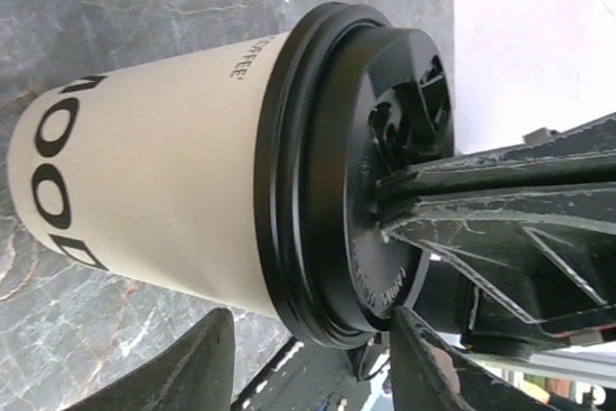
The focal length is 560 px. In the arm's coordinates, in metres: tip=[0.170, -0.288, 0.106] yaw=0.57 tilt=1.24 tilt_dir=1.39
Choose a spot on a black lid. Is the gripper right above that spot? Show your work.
Black lid: pixel (354, 108)
Where the gripper would land: (53, 291)
Offset right in the image ≈ -0.016 m (measured in the arm's xy plane; from this camera angle, the point appears right of the landing spot)
Offset up in the image ≈ 0.052 m
Image right, in the arm's axes = (cos(yaw), sin(yaw)) = (cos(0.57), sin(0.57)) = (0.842, 0.540)
Image up, in the arm's axes = (-sin(yaw), cos(yaw)) = (-0.540, 0.842)
Move = offset right × image right + offset up × image up = -0.016 × (0.842, 0.540) + 0.052 × (-0.540, 0.842) = (-0.042, 0.035) m
Target = tip + move = (0.170, -0.288) + (-0.042, 0.035) = (0.128, -0.253) m
Length of the move = √((-0.042)² + 0.035²) = 0.055 m
Lined up (within 0.02 m)? 0.055 ≥ 0.02, so no
